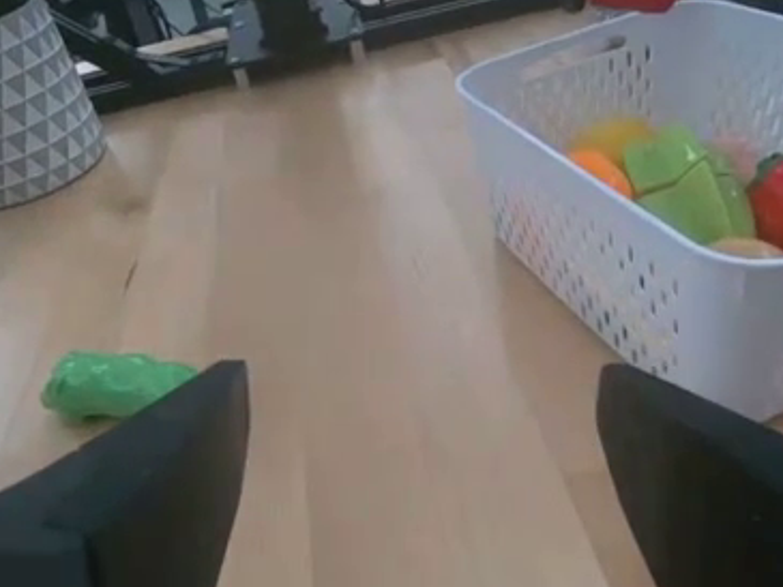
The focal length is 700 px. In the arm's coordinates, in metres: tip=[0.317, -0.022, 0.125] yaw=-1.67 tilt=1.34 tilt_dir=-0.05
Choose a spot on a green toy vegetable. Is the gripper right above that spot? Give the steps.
Green toy vegetable: at (104, 384)
Spot straight below the gripper: below the image
Error right in the image ~ -0.148 m
Error up in the image ~ 0.146 m
Image right, in the arm's axes = (cos(yaw), sin(yaw)) = (cos(-1.67), sin(-1.67)) = (-0.099, -0.995)
Image up, in the arm's axes = (-sin(yaw), cos(yaw)) = (0.995, -0.099)
Move = error right * image right + error up * image up = -0.148 * (-0.099, -0.995) + 0.146 * (0.995, -0.099) = (0.160, 0.133) m
New position = tip + move = (0.317, -0.022) + (0.160, 0.133) = (0.477, 0.111) m
Distance to move = sqrt(0.160**2 + 0.133**2) = 0.208 m
Lined up (within 0.02 m)? 0.208 >= 0.02, so no
